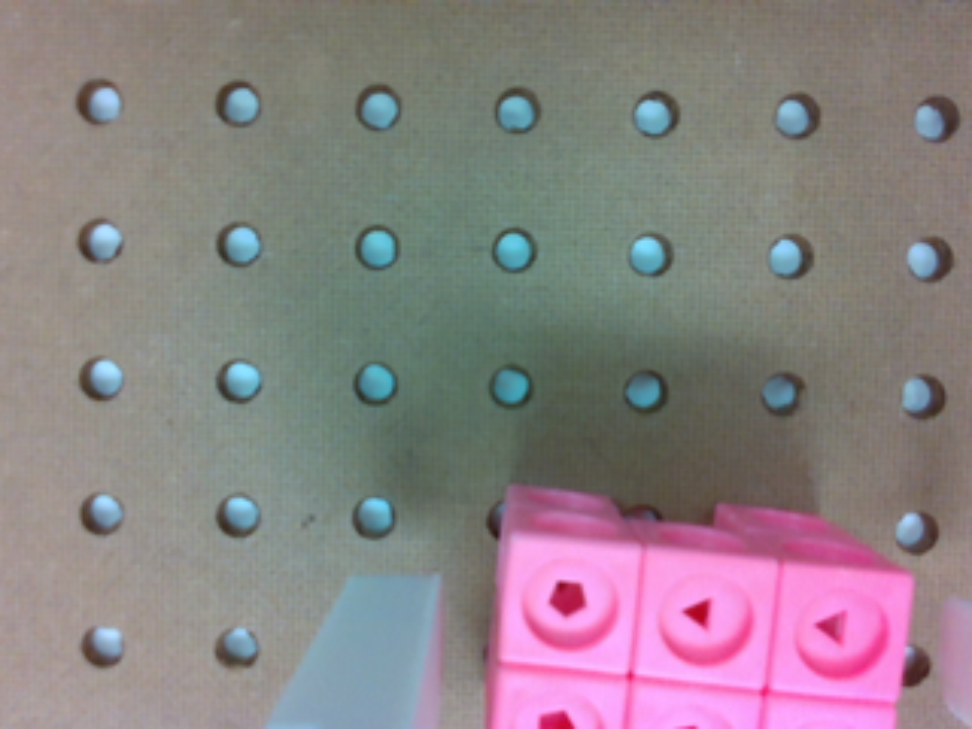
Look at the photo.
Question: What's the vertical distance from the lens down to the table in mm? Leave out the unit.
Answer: 171

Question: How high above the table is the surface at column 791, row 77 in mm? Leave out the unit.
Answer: 0

